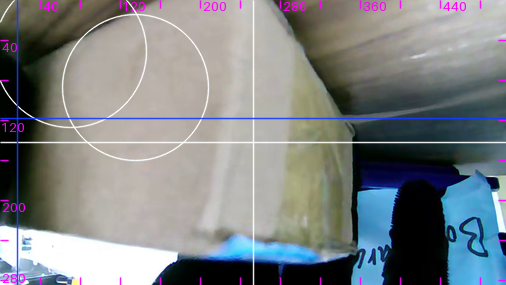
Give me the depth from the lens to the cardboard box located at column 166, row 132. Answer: Approximately 47 millimeters
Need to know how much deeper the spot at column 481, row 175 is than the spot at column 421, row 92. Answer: Approximately 118 millimeters
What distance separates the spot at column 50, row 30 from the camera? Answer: Approximately 65 millimeters
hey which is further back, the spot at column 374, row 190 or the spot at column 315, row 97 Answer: The spot at column 374, row 190
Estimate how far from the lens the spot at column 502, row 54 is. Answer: Approximately 69 millimeters
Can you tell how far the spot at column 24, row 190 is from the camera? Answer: Approximately 67 millimeters
